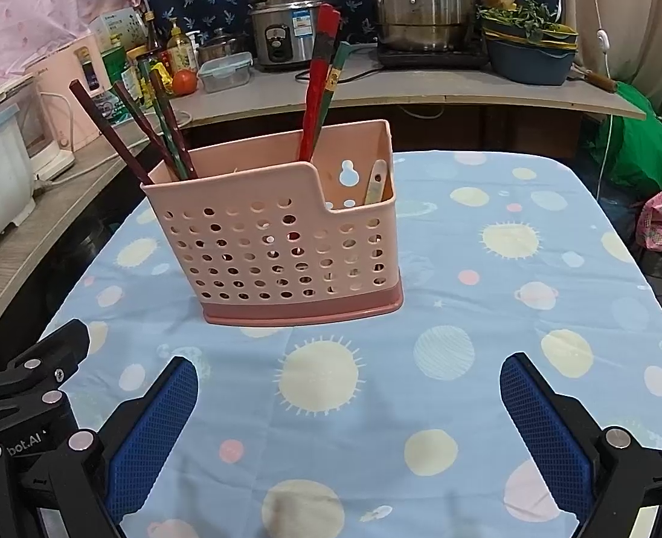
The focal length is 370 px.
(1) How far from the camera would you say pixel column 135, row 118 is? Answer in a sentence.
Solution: The picture puts pixel column 135, row 118 at a depth of 26.3 cm.
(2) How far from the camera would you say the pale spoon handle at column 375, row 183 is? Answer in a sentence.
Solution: The picture puts the pale spoon handle at column 375, row 183 at a depth of 29.1 cm.
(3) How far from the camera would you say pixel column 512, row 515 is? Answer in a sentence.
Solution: The picture puts pixel column 512, row 515 at a depth of 17.4 cm.
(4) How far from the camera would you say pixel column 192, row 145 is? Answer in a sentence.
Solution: The picture puts pixel column 192, row 145 at a depth of 89.1 cm.
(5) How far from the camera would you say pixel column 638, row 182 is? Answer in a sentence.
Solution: The picture puts pixel column 638, row 182 at a depth of 72.9 cm.
